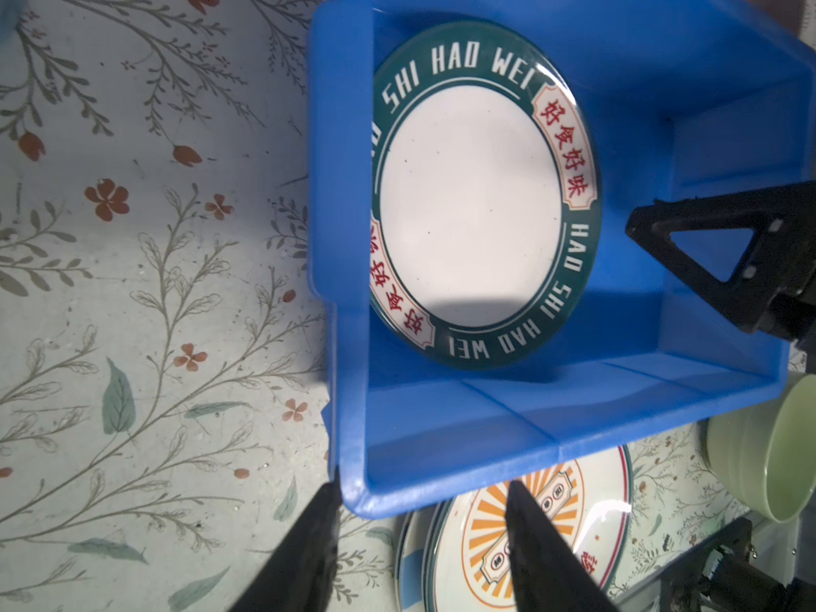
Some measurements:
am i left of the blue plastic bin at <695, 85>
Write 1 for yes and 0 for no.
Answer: 1
